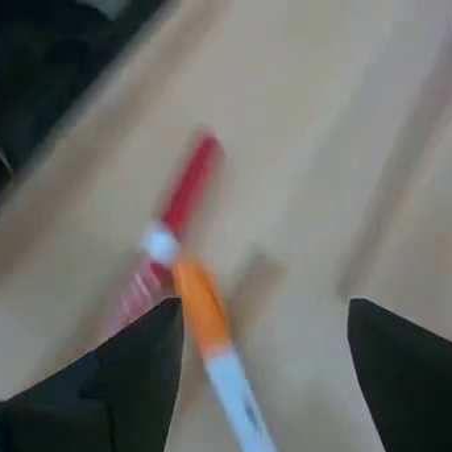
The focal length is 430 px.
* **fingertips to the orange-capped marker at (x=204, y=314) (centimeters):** 5
